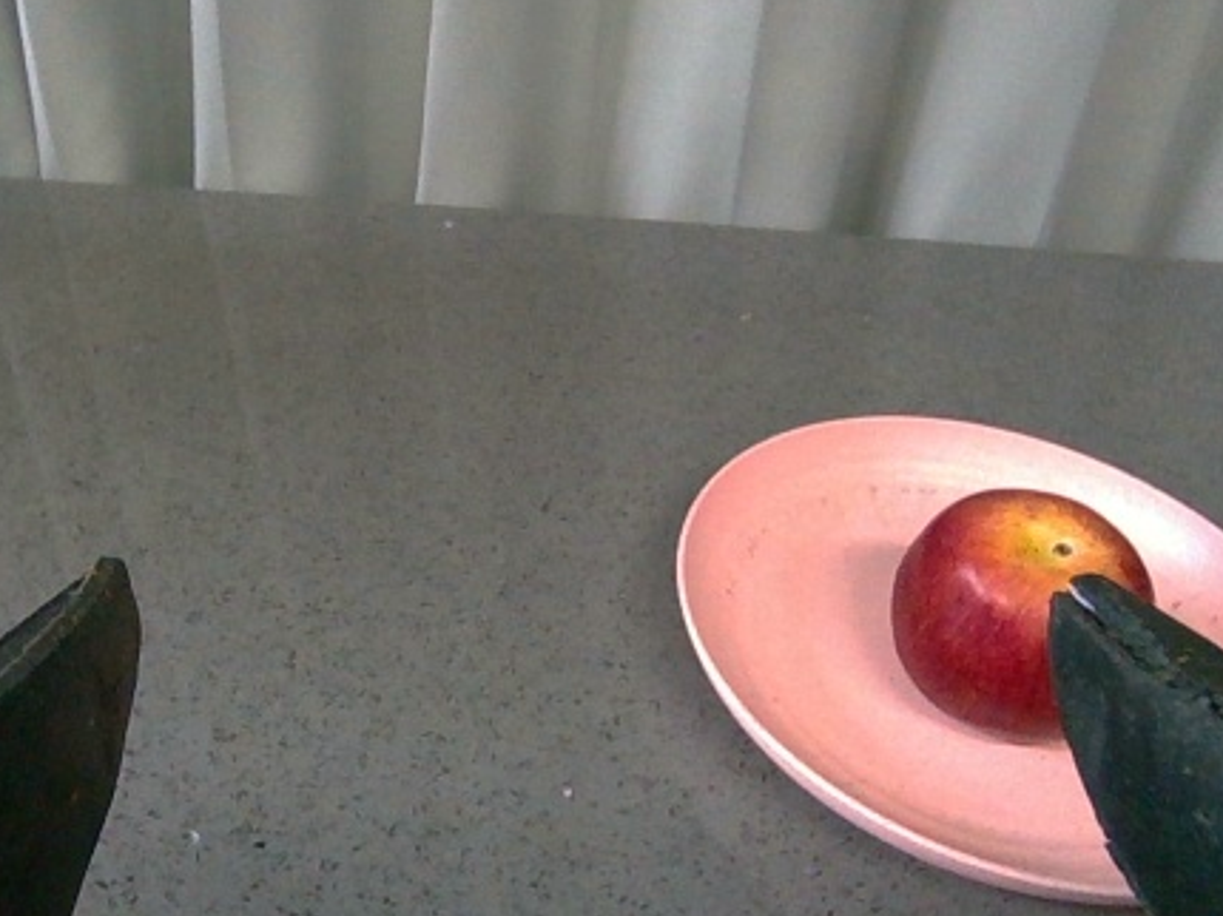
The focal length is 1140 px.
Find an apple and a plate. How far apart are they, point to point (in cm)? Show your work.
Apple: at (994, 593), depth ≈ 35.6 cm
Plate: at (794, 613), depth ≈ 42.8 cm
Offset across the image ≈ 4.8 cm
Depth offset = 42.8 - 35.6 = 7.2 cm
Total distance = sqrt(offset across the image^2 + depth offset^2) = sqrt(4.8^2 + 7.2^2) = 8.7 cm
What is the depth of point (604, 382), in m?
0.572
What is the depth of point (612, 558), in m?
0.459
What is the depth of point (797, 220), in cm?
73.3
